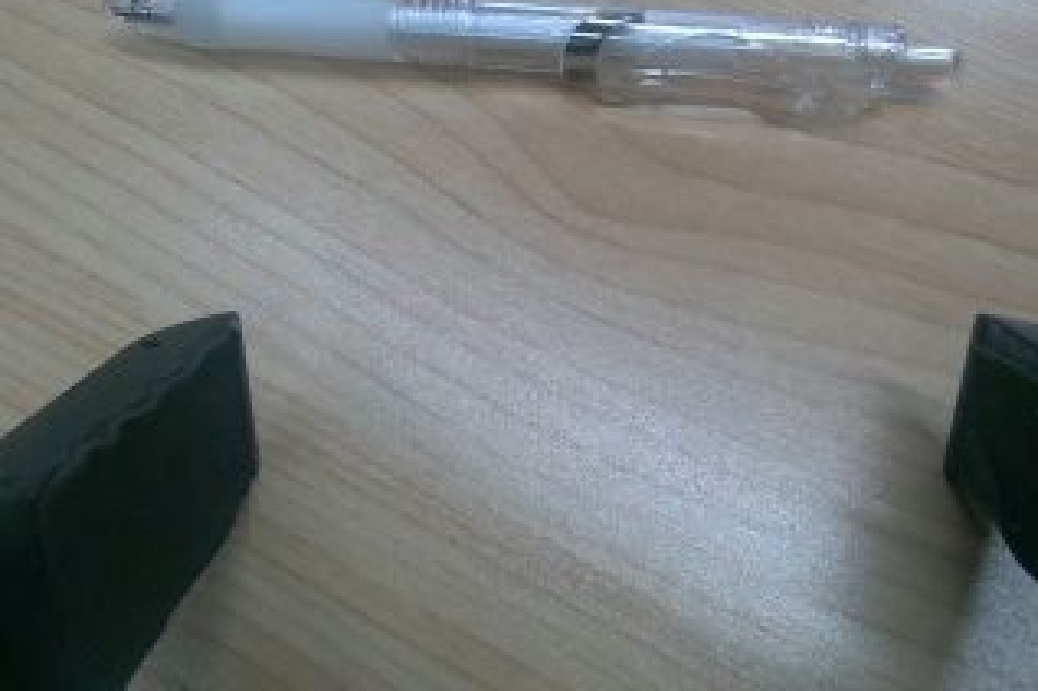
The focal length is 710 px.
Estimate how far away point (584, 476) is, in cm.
9.7
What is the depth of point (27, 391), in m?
0.102
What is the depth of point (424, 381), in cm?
10.3
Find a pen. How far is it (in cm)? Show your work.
Position in the image: (666, 60)
Edges: (111, 15), (937, 80)
Span in pixels = √((937 − 111)² + (80 − 15)²) = 829 px
Physical span ≈ 14.6 cm
Distance from the camera = focal length × physical span / span in pixels = 710 × 14.6 / 829 = 12.5 cm
